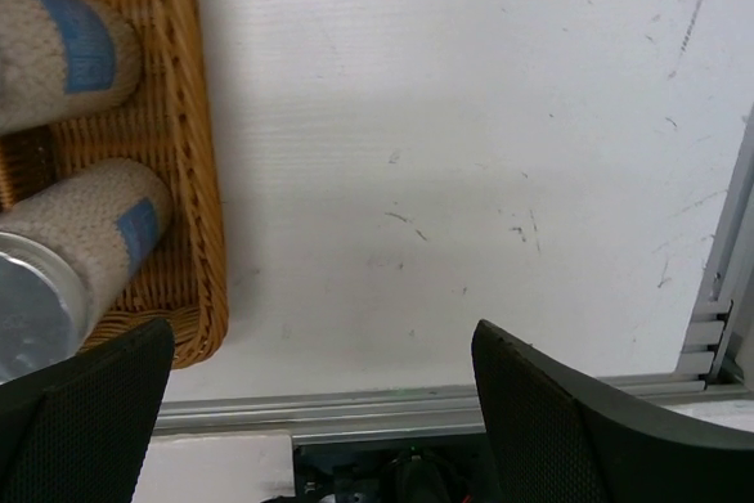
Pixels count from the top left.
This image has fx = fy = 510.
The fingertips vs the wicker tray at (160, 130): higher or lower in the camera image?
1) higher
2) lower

2) lower

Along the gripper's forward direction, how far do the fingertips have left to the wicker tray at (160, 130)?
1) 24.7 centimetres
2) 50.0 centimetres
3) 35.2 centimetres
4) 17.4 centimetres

4) 17.4 centimetres

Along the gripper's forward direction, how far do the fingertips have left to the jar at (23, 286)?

2.3 centimetres

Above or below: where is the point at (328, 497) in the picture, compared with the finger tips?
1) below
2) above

1) below

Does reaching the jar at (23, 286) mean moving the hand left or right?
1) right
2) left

2) left

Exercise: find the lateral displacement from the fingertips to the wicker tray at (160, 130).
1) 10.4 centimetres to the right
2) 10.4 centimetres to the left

2) 10.4 centimetres to the left

